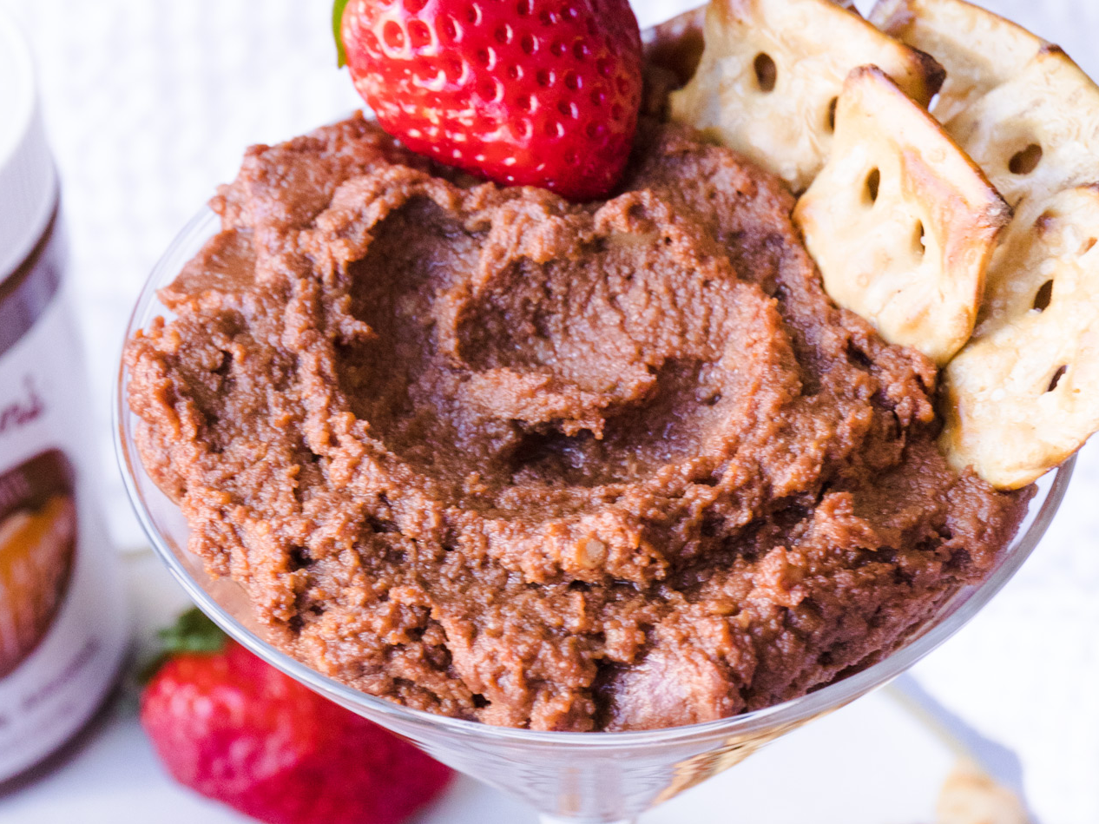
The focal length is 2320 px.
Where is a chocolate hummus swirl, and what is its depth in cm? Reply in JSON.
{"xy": [549, 436], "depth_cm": 27.0}
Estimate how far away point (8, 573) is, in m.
0.338
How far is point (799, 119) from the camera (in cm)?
27.9
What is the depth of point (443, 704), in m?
0.252
